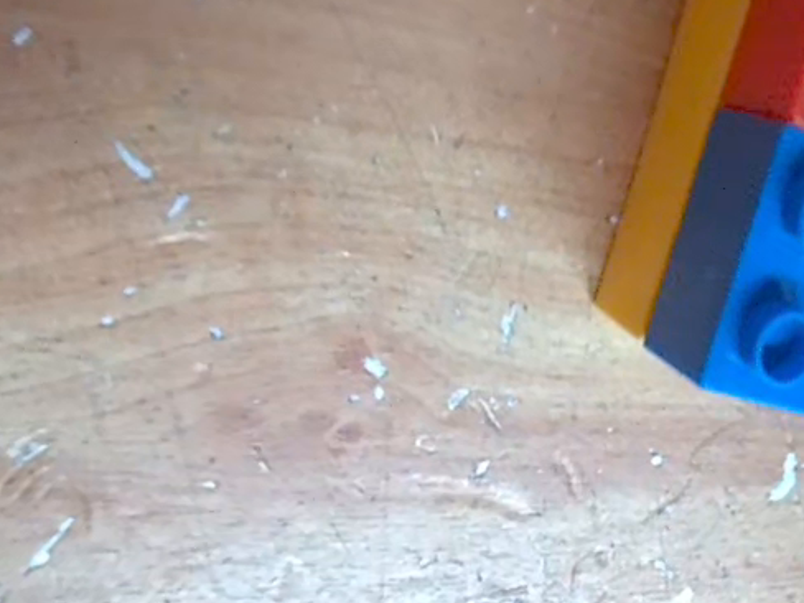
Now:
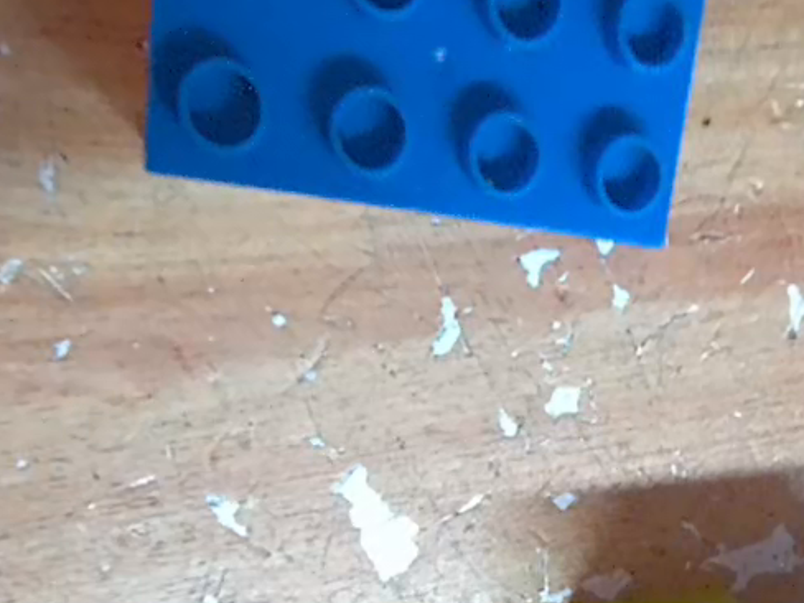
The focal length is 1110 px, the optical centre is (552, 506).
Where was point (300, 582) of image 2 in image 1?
out of view
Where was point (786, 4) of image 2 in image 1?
out of view
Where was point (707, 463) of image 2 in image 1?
out of view
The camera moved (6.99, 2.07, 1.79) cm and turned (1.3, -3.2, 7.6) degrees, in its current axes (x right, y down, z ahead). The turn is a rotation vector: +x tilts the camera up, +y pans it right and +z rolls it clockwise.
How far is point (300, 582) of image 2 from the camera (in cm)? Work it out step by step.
Match in image 1: out of view, so can't triangulate
Depth by eye ~ 18.6 cm
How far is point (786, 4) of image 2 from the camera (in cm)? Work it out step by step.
Match in image 1: out of view, so can't triangulate
Depth by eye ~ 18.2 cm
